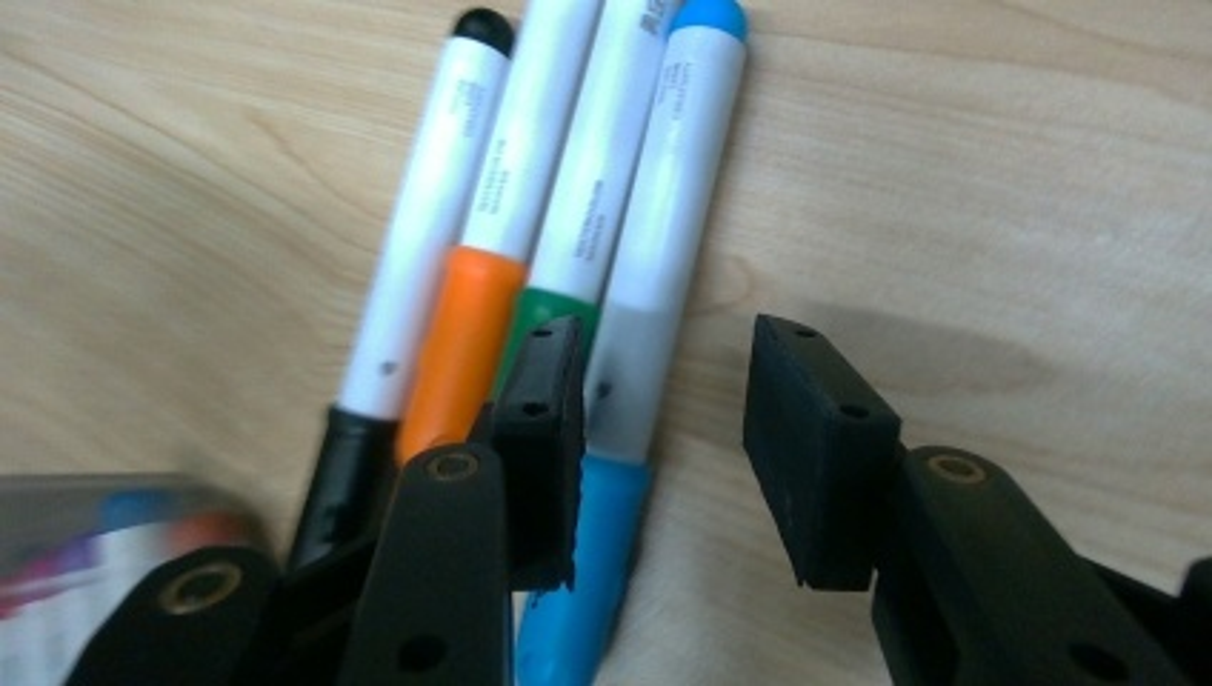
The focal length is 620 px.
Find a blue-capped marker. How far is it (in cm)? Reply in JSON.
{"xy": [650, 287], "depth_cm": 11.2}
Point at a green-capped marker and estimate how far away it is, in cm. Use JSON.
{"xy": [573, 187], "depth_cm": 11.8}
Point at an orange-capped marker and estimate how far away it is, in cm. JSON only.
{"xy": [473, 301], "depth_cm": 12.1}
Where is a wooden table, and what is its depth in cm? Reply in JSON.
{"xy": [1030, 187], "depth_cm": 10.8}
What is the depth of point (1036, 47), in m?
0.11
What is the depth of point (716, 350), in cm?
12.1
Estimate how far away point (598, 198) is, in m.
0.12
